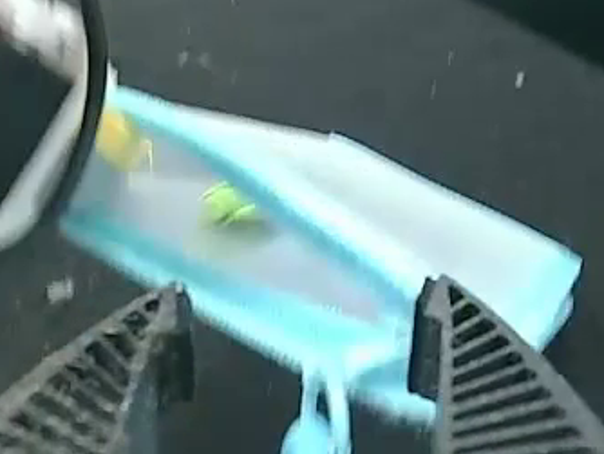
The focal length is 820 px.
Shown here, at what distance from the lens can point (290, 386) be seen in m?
0.295

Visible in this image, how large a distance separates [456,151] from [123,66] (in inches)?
6.66

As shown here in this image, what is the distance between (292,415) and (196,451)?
0.036 m

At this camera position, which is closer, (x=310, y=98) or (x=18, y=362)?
(x=18, y=362)

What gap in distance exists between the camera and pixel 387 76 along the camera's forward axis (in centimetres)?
42.4

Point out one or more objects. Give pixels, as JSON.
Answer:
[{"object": "pouch", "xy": [415, 236]}]

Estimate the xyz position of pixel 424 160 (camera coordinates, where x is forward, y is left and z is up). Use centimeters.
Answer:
(38.4, -5.7, 3.1)

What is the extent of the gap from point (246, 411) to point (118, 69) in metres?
0.195

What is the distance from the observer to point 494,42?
1.502 feet

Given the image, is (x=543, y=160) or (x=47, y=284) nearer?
(x=47, y=284)

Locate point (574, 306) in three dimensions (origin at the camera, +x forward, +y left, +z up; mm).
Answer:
(337, -109, -31)

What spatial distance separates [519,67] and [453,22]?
4.9cm

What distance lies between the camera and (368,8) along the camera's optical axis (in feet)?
1.530

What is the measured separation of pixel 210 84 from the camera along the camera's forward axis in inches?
15.76

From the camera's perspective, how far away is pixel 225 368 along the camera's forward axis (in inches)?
11.60

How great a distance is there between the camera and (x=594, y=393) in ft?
1.020

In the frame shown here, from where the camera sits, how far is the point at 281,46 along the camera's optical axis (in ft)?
1.414

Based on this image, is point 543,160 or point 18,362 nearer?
point 18,362
